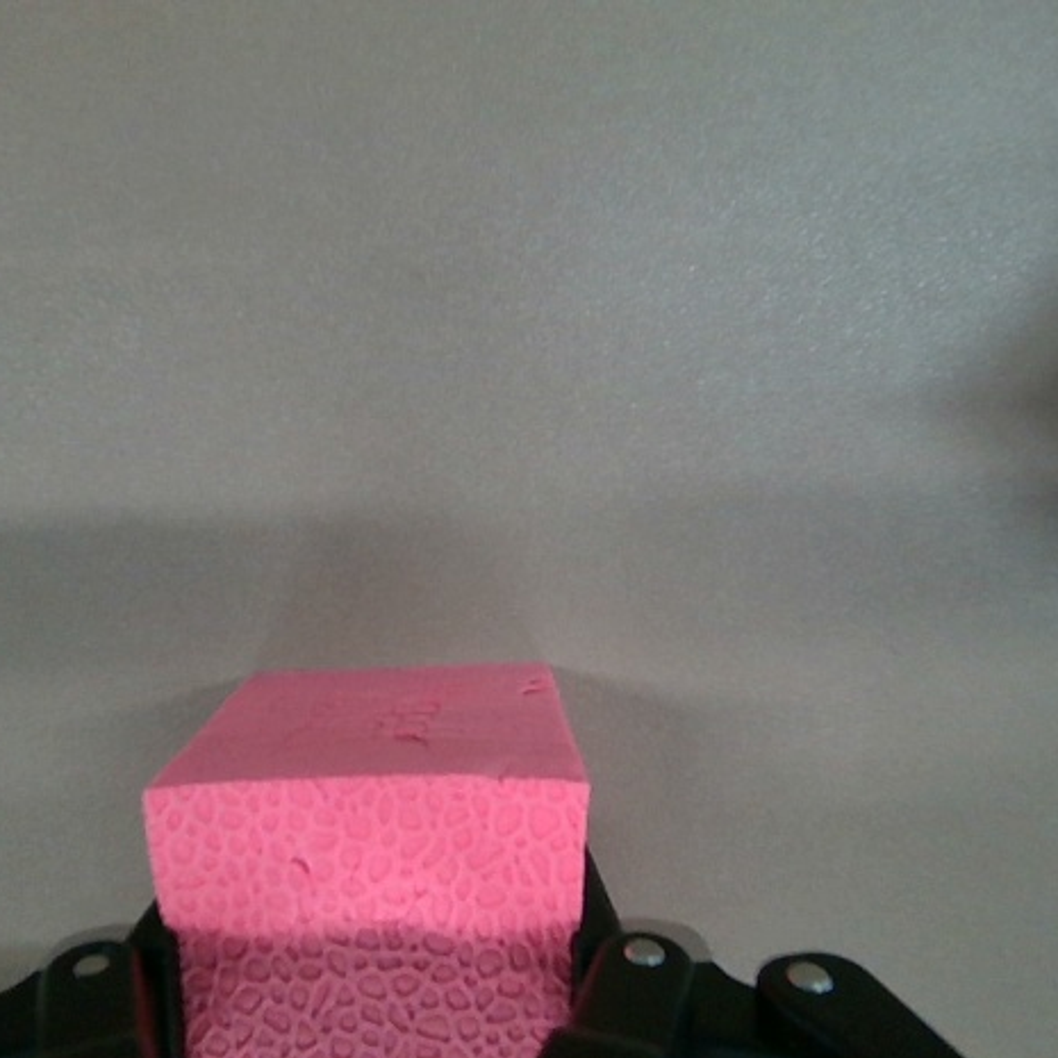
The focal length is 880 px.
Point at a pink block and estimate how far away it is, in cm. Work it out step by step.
Location: (365, 836)
Endpoints: (155, 878), (581, 878)
Size in pixels = 581 - 155 = 426 px
Actual size ~ 5.8 cm
Depth = focal length * actual size / size in pixels = 880 * 5.8 / 426 = 12.0 cm
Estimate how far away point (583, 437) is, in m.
0.17
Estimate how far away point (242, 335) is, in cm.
16.9
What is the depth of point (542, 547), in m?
0.17
